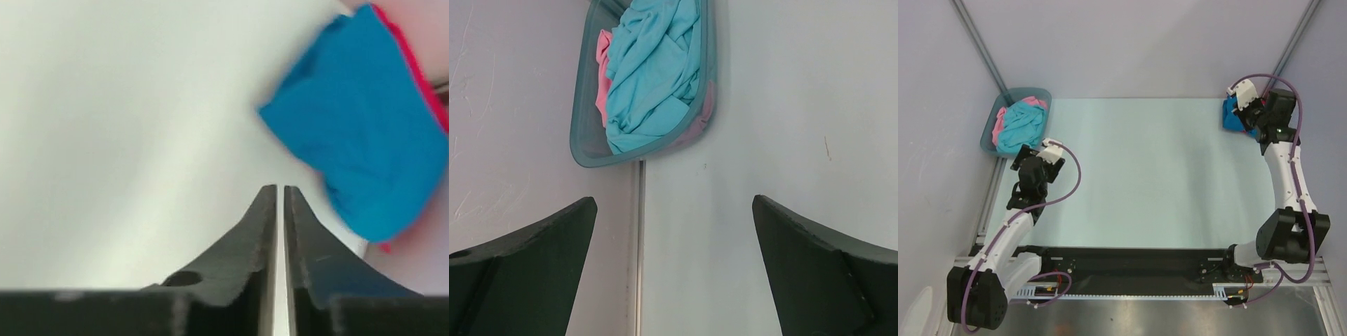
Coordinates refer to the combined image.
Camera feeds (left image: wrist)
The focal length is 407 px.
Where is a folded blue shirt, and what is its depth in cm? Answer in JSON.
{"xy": [363, 146], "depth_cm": 46.1}
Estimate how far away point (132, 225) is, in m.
0.372
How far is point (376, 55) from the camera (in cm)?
45.9
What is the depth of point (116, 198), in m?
0.370
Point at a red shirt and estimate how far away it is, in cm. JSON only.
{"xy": [430, 103], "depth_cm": 49.9}
